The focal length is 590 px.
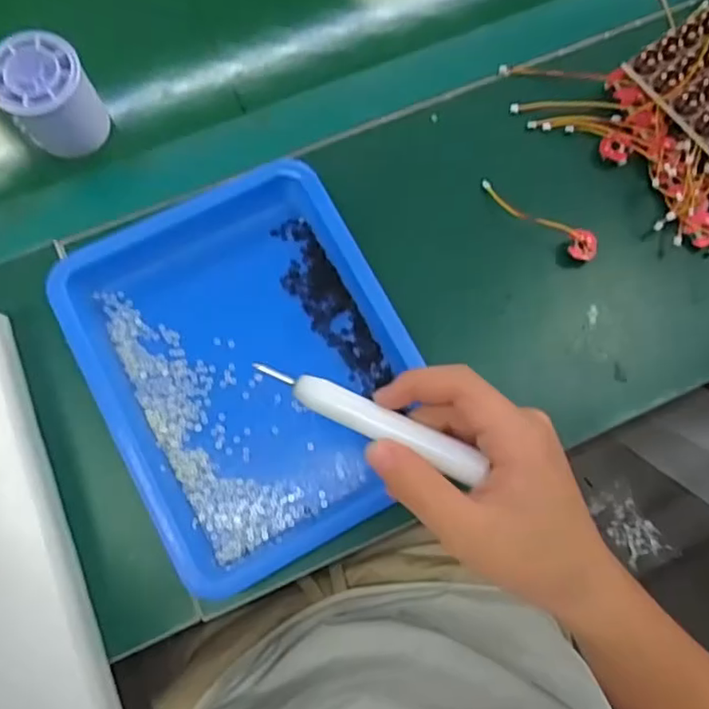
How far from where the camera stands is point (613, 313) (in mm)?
380

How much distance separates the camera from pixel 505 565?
23.8 centimetres

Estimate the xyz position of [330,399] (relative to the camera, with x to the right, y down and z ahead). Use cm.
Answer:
(-1.1, 2.1, 27.1)

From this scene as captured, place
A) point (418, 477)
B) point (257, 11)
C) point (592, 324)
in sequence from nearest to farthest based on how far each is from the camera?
point (418, 477)
point (592, 324)
point (257, 11)

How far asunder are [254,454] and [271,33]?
679 mm

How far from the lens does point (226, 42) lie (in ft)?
2.638

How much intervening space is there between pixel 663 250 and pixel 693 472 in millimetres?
895

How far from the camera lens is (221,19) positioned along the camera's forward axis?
2.586 feet

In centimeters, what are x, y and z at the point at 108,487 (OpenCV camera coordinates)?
(-15.0, 8.2, 36.9)

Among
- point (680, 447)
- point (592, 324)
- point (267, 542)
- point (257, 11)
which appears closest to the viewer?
point (267, 542)

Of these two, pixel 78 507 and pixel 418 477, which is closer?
pixel 418 477

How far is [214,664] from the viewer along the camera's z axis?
1.565ft

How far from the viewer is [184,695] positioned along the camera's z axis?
47.0 centimetres

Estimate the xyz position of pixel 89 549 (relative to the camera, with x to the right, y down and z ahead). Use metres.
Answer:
(-0.154, 0.114, 0.352)

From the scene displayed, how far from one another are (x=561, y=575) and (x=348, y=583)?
11.03 inches

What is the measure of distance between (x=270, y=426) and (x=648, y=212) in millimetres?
289

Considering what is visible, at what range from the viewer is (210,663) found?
479mm

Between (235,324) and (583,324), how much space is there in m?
0.223

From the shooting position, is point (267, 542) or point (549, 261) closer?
point (267, 542)

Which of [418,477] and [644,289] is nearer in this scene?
[418,477]

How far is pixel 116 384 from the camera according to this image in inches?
13.86

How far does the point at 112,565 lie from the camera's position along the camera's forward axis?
35.6 cm

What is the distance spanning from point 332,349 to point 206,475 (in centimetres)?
10.6
